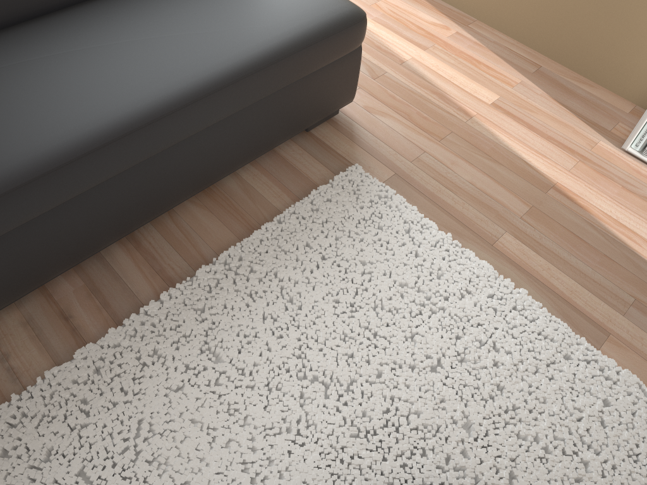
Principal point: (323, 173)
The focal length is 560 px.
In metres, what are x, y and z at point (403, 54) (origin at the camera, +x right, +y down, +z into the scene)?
(0.36, -0.53, 2.49)

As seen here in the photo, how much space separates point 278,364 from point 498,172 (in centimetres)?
108

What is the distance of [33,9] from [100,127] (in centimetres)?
53

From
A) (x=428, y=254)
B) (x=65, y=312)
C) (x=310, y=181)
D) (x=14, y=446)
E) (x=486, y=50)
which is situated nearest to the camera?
(x=14, y=446)

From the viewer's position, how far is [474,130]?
7.16 feet

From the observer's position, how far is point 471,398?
1420mm

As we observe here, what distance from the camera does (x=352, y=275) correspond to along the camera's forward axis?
164 centimetres

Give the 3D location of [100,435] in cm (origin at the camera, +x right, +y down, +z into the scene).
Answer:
(-52, 61, 130)

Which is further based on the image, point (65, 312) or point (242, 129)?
point (242, 129)

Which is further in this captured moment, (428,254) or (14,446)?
(428,254)

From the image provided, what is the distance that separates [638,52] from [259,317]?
73.3 inches

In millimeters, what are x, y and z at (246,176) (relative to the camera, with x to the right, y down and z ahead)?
(-265, 9, 1922)

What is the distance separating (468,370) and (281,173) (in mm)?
881

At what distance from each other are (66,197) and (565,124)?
186 centimetres

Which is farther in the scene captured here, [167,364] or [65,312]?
[65,312]

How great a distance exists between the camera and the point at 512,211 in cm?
191

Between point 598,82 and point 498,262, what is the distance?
117 centimetres

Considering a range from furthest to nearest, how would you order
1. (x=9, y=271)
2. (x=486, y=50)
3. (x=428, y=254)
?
1. (x=486, y=50)
2. (x=428, y=254)
3. (x=9, y=271)

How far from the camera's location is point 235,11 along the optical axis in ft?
5.73

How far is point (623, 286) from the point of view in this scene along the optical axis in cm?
174

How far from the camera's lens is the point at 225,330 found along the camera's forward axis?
1.50 m

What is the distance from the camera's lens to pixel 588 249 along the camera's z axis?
1823 millimetres

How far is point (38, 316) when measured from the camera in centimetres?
152
